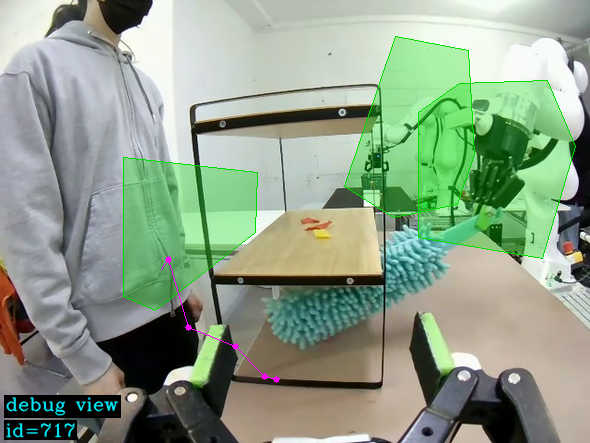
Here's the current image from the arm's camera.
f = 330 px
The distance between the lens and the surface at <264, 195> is 377.9 centimeters.
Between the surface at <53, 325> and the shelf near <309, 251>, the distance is 36.4 centimeters.
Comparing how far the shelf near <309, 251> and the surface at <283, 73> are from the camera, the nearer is the shelf near <309, 251>.
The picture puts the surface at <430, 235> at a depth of 47.5 centimeters.
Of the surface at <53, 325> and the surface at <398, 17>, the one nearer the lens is the surface at <53, 325>.
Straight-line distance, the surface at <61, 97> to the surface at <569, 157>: 118.5 centimeters.
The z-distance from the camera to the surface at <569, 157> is 72.3 centimeters.
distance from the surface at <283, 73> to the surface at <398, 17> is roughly 152.1 centimeters
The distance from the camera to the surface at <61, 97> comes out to 37.2 centimeters.
